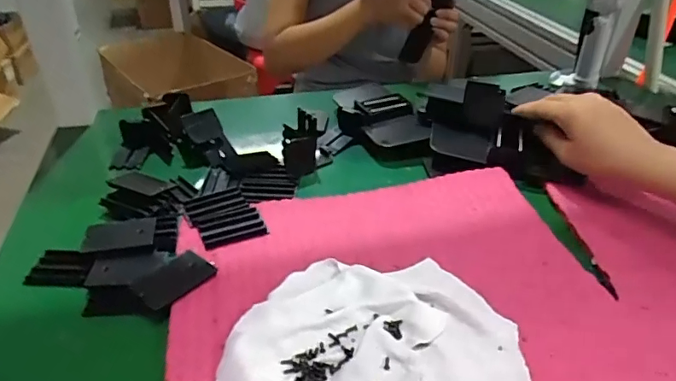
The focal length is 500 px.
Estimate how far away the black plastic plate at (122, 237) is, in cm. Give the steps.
Endpoints: (83, 240), (154, 231)
Physical size ~ 6.0 cm
Apparent size = sqrt((154 - 83)**2 + (240 - 231)**2) = 72 px
Distance = focal length * physical size / apparent size = 500 * 6.0 / 72 = 41.7 cm
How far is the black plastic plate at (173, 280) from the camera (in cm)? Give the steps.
Endpoints: (142, 301), (210, 262)
Physical size ~ 5.9 cm
Apparent size = sqrt((210 - 142)**2 + (301 - 262)**2) = 78 px
Distance = focal length * physical size / apparent size = 500 * 5.9 / 78 = 37.8 cm
